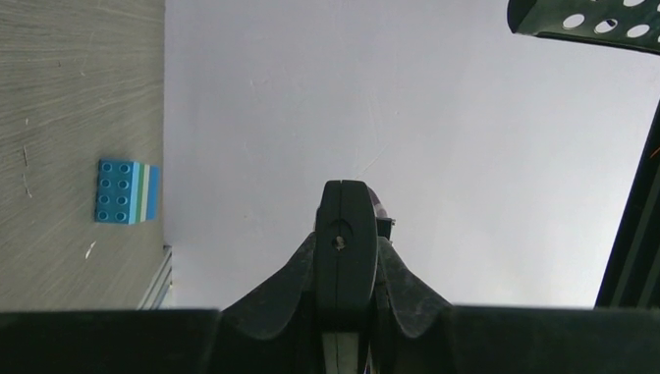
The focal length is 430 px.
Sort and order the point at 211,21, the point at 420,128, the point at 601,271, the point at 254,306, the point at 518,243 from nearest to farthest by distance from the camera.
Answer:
the point at 254,306 → the point at 211,21 → the point at 420,128 → the point at 518,243 → the point at 601,271

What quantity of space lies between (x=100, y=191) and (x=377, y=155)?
1.532 ft

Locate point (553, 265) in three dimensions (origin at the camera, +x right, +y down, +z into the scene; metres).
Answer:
(0.492, 0.173, 0.902)

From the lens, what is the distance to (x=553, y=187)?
0.842 meters

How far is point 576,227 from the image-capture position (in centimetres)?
88.0

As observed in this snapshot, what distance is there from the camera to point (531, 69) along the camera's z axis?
75.6 centimetres

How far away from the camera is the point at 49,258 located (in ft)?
1.132

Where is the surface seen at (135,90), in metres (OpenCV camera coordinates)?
(-0.236, -0.117, 0.526)

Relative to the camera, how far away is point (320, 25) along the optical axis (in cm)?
68.6

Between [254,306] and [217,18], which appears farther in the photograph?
[217,18]

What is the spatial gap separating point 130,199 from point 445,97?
545mm

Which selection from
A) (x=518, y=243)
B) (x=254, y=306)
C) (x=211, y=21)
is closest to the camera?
(x=254, y=306)

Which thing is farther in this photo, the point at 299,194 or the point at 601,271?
the point at 601,271

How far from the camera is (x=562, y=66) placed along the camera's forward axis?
76.2 cm

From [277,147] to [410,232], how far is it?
307mm

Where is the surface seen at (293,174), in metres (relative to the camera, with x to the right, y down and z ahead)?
(-0.064, -0.023, 0.759)

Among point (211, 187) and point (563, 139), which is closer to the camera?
point (211, 187)

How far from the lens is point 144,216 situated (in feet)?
1.601

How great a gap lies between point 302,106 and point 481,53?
0.330 metres

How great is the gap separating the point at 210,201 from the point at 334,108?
0.885ft

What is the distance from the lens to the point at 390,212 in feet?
2.659

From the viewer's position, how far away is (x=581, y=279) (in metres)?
0.927

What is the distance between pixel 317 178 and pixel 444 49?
0.315 meters
